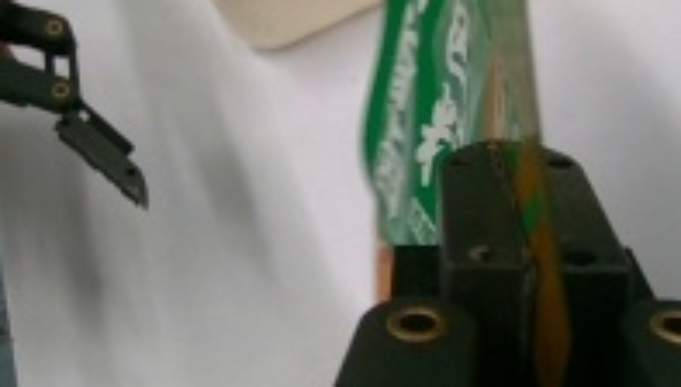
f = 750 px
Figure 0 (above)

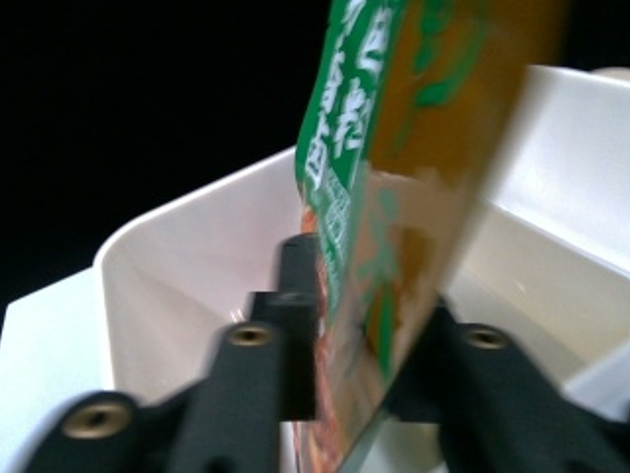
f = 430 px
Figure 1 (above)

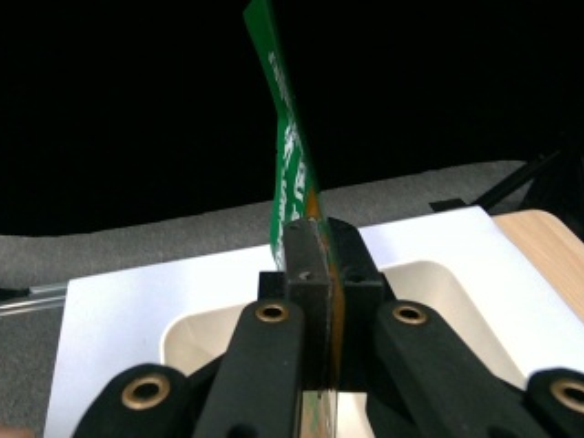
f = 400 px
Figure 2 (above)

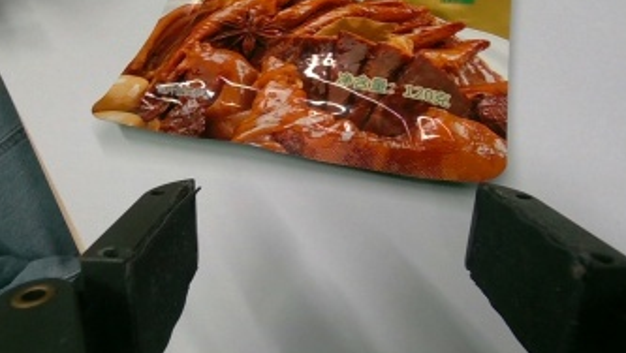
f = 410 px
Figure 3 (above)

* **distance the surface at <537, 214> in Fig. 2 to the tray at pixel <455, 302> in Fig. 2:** 0.307 m
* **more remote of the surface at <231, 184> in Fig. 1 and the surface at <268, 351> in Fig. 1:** the surface at <231, 184> in Fig. 1
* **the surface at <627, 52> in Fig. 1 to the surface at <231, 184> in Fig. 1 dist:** 1.395 m
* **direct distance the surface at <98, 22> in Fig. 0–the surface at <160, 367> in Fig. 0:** 0.197 m
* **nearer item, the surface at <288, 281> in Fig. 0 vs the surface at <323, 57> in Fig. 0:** the surface at <288, 281> in Fig. 0
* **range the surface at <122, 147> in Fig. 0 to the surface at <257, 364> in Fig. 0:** 0.096 m
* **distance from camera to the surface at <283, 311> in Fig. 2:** 0.071 m
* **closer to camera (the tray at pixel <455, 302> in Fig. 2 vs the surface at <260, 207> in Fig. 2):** the tray at pixel <455, 302> in Fig. 2
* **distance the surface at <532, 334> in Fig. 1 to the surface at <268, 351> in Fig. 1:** 0.181 m
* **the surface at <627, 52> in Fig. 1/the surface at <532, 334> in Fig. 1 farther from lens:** the surface at <627, 52> in Fig. 1
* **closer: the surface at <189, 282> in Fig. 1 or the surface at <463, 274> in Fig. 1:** the surface at <189, 282> in Fig. 1
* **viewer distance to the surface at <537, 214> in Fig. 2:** 0.548 m
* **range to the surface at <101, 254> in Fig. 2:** 1.245 m
